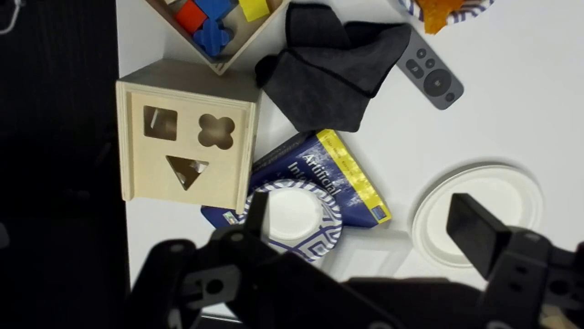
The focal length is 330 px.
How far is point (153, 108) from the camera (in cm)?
38.9
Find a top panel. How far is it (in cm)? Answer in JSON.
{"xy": [187, 147], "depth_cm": 37.4}
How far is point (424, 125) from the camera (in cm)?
50.2
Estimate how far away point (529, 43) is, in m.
0.454
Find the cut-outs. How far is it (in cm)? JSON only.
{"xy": [160, 124], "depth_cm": 39.9}
